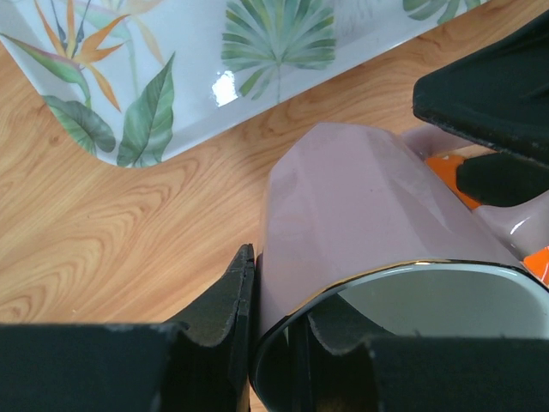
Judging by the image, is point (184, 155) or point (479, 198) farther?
point (184, 155)

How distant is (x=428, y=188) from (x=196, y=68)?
177 millimetres

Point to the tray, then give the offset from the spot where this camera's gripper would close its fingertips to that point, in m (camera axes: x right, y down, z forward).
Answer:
(165, 52), offset (-0.067, -0.113, 0.080)

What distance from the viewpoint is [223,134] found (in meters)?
0.254

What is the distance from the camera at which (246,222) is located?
280 millimetres

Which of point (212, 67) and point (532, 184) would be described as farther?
point (212, 67)

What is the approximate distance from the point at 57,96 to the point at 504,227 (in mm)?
247

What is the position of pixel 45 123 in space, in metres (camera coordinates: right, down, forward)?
(-0.154, -0.056, 0.248)

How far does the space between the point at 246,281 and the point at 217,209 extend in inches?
7.00

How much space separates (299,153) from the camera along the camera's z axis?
0.456 feet

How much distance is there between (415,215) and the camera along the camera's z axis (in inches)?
3.69

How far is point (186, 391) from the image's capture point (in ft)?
0.131

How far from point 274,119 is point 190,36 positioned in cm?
7.3

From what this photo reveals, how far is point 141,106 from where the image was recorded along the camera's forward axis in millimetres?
242

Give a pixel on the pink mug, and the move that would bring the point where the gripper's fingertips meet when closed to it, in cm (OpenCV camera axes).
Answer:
(353, 215), offset (2.1, -1.6, -5.1)

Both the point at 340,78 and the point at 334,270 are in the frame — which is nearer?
the point at 334,270

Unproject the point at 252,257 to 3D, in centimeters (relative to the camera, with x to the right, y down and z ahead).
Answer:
(-0.7, 1.7, 12.6)

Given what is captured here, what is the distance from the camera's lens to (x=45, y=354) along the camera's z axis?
0.033 metres

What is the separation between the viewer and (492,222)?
9.7cm
